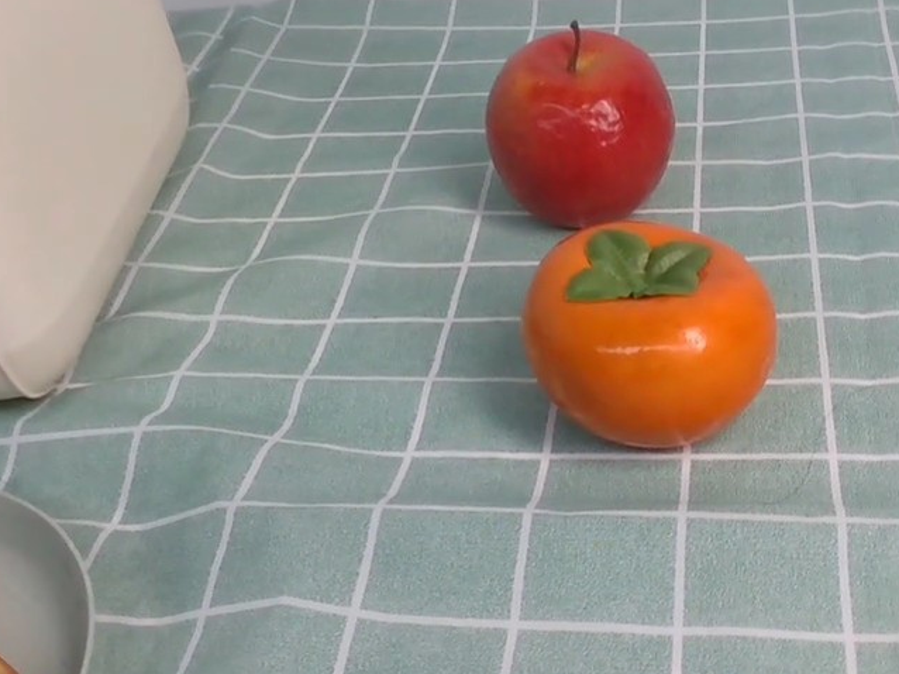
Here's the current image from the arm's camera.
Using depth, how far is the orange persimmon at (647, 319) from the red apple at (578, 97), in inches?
5.6 inches

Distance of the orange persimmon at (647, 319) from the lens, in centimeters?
39.9 centimeters

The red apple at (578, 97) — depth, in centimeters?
50.9 centimeters

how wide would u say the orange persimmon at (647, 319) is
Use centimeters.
8.3 centimeters

